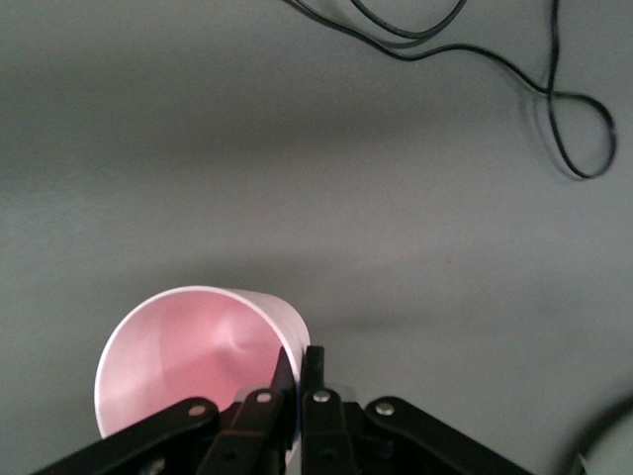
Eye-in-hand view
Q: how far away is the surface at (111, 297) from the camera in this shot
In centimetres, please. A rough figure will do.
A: ~30 centimetres.
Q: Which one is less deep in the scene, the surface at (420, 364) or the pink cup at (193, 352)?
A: The pink cup at (193, 352).
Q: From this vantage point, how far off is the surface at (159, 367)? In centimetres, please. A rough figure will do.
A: ~17 centimetres.
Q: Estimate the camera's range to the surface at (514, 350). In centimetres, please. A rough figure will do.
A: ~32 centimetres.
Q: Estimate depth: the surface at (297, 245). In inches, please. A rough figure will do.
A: ~12 inches.
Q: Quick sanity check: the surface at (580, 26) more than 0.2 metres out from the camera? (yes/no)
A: Yes.
